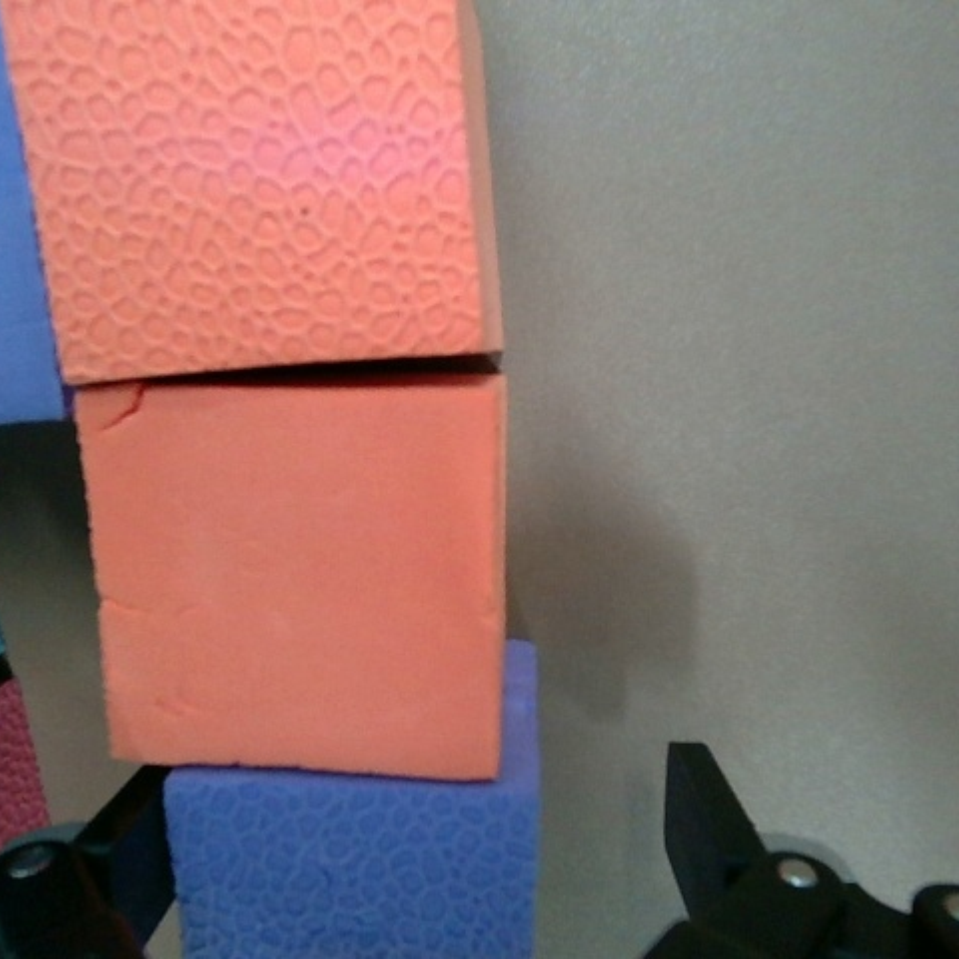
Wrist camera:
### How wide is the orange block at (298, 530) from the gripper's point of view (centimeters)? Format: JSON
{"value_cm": 6.2}

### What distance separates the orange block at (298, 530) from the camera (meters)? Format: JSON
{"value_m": 0.114}

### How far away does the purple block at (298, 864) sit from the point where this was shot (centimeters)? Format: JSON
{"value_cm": 12.4}

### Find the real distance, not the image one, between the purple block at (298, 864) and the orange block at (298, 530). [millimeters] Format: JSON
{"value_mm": 55}

